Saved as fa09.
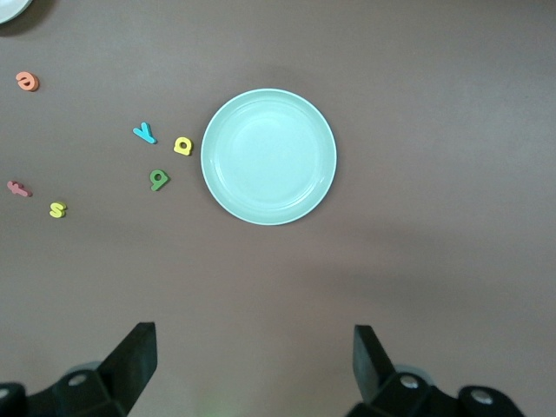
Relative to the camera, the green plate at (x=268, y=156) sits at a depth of 51.2 centimetres.
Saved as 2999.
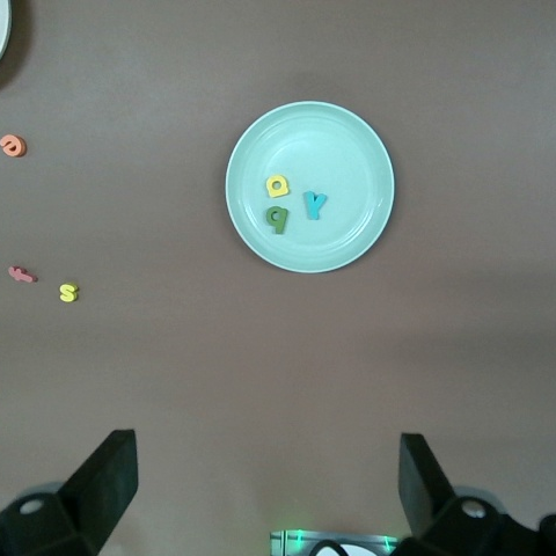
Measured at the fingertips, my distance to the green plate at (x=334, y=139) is 43.3 centimetres.
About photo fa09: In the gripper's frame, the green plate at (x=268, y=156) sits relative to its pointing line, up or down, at 9.9 centimetres up.
